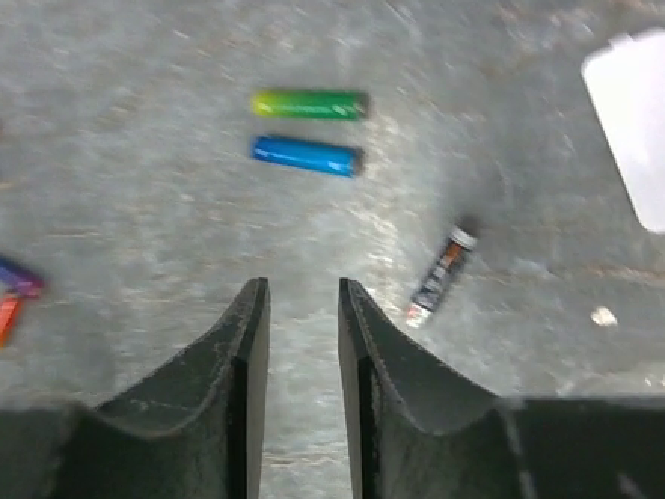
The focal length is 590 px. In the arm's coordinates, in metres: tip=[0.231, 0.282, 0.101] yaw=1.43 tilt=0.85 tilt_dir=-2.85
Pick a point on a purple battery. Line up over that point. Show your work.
Purple battery: at (8, 267)
Going straight down, the gripper lands at: (400, 242)
Offset right in the image ≈ -0.214 m
Offset up in the image ≈ -0.025 m
Image right, in the arm's axes = (cos(yaw), sin(yaw)) = (cos(1.43), sin(1.43)) = (0.140, 0.990)
Image up, in the arm's axes = (-sin(yaw), cos(yaw)) = (-0.990, 0.140)
Move = offset right × image right + offset up × image up = -0.214 × (0.140, 0.990) + (-0.025) × (-0.990, 0.140) = (-0.005, -0.215) m
Target = tip + move = (0.231, 0.282) + (-0.005, -0.215) = (0.226, 0.067) m
Length of the move = √((-0.005)² + (-0.215)²) = 0.215 m
Lined up before moving (within 0.02 m)? 0.215 ≥ 0.02, so no
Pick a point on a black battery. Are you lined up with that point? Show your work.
Black battery: at (441, 273)
Going straight down, the gripper lands at: (400, 242)
Offset right in the image ≈ 0.016 m
Offset up in the image ≈ -0.011 m
Image right, in the arm's axes = (cos(yaw), sin(yaw)) = (cos(1.43), sin(1.43)) = (0.140, 0.990)
Image up, in the arm's axes = (-sin(yaw), cos(yaw)) = (-0.990, 0.140)
Move = offset right × image right + offset up × image up = 0.016 × (0.140, 0.990) + (-0.011) × (-0.990, 0.140) = (0.013, 0.014) m
Target = tip + move = (0.231, 0.282) + (0.013, 0.014) = (0.244, 0.296) m
Length of the move = √(0.013² + 0.014²) = 0.019 m
Lined up (within 0.02 m)? 0.019 < 0.02, so yes
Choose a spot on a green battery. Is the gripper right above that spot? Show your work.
Green battery: at (309, 103)
Going straight down, the gripper lands at: (400, 242)
Offset right in the image ≈ -0.032 m
Offset up in the image ≈ 0.054 m
Image right, in the arm's axes = (cos(yaw), sin(yaw)) = (cos(1.43), sin(1.43)) = (0.140, 0.990)
Image up, in the arm's axes = (-sin(yaw), cos(yaw)) = (-0.990, 0.140)
Move = offset right × image right + offset up × image up = -0.032 × (0.140, 0.990) + 0.054 × (-0.990, 0.140) = (-0.058, -0.024) m
Target = tip + move = (0.231, 0.282) + (-0.058, -0.024) = (0.173, 0.258) m
Length of the move = √((-0.058)² + (-0.024)²) = 0.063 m
Lined up (within 0.02 m)? 0.063 ≥ 0.02, so no
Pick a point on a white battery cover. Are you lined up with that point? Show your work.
White battery cover: at (658, 127)
Going straight down, the gripper lands at: (400, 242)
Offset right in the image ≈ 0.084 m
Offset up in the image ≈ 0.042 m
Image right, in the arm's axes = (cos(yaw), sin(yaw)) = (cos(1.43), sin(1.43)) = (0.140, 0.990)
Image up, in the arm's axes = (-sin(yaw), cos(yaw)) = (-0.990, 0.140)
Move = offset right × image right + offset up × image up = 0.084 × (0.140, 0.990) + 0.042 × (-0.990, 0.140) = (-0.030, 0.089) m
Target = tip + move = (0.231, 0.282) + (-0.030, 0.089) = (0.201, 0.371) m
Length of the move = √((-0.030)² + 0.089²) = 0.094 m
Lined up (within 0.02 m)? 0.094 ≥ 0.02, so no
